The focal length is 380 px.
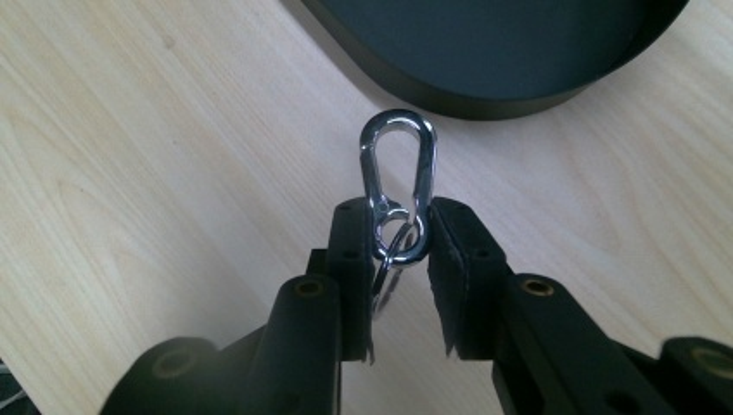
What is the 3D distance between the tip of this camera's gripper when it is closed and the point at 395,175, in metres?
0.058

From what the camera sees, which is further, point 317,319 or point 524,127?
point 524,127

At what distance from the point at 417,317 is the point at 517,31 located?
5.25 inches

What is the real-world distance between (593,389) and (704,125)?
6.86 inches

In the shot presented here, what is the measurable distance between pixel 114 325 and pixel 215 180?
7.9 centimetres

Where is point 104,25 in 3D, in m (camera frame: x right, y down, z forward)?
(-0.124, -0.086, 0.176)

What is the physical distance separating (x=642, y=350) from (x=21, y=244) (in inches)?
11.00

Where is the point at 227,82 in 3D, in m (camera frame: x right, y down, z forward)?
(-0.064, -0.057, 0.172)

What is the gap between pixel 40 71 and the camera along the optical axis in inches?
6.94

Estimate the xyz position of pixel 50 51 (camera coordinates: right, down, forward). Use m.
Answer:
(-0.149, -0.074, 0.177)

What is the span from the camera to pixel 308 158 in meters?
0.168

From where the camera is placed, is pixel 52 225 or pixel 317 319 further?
pixel 52 225

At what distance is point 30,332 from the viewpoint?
0.169m

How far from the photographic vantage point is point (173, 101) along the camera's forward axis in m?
0.173

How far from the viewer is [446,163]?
0.544 ft

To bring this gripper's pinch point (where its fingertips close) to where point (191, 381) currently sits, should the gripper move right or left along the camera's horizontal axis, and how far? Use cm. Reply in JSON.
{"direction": "left", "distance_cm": 3.4}

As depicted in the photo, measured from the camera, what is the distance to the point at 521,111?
156 millimetres

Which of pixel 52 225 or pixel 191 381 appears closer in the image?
pixel 191 381

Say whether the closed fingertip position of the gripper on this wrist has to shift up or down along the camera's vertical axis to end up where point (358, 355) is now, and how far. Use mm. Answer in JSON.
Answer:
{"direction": "down", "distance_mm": 24}

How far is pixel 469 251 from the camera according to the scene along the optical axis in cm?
7.8

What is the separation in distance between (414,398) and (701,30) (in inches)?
8.03

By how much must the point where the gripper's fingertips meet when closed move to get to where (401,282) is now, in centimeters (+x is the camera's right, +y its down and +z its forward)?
(0.7, 2.6, 5.1)

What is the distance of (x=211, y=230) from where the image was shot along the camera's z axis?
0.552ft

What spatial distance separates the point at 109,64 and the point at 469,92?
16.7cm

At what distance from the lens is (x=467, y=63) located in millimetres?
167
